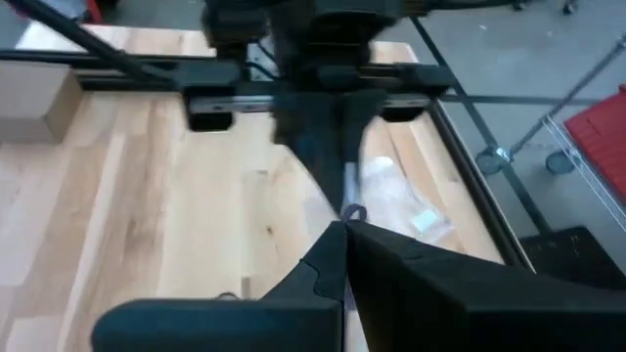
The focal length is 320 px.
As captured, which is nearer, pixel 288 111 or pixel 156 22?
pixel 288 111

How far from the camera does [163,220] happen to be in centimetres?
39.8

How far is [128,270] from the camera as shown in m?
0.36

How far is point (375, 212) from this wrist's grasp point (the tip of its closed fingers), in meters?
0.35

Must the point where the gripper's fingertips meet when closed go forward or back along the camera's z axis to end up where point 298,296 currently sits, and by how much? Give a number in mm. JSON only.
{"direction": "back", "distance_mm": 50}

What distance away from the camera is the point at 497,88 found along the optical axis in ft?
6.65

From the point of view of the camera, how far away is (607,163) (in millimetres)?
1068

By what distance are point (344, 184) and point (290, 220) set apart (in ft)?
0.80

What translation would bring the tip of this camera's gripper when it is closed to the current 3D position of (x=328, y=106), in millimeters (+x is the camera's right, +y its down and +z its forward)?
(-2, -63, 88)

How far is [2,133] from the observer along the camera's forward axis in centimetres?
41.1

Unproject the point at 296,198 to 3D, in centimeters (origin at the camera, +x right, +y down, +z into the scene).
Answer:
(-2.5, 2.8, 44.9)

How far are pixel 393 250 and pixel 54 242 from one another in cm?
43.4

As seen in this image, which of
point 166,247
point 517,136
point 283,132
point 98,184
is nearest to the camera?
point 283,132

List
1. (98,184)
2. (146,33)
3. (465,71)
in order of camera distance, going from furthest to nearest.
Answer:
(465,71)
(146,33)
(98,184)

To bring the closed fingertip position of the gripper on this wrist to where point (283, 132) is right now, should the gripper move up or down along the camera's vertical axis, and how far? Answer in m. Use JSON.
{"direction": "up", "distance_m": 0.050}

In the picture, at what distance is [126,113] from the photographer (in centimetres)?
48.8

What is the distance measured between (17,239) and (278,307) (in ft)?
1.53

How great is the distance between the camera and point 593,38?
2.70 meters

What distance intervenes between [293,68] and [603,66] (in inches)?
52.44

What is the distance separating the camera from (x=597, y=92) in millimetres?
2094

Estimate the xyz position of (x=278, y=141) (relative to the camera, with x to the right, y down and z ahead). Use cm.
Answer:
(-2.6, -2.6, 22.8)

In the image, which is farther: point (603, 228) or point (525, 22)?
point (525, 22)

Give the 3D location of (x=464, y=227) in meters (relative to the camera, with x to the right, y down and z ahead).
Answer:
(0.221, 0.073, 0.465)

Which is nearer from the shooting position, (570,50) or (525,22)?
(570,50)

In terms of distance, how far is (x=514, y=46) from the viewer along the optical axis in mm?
2423

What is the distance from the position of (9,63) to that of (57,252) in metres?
0.29

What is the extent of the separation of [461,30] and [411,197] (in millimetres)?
2460
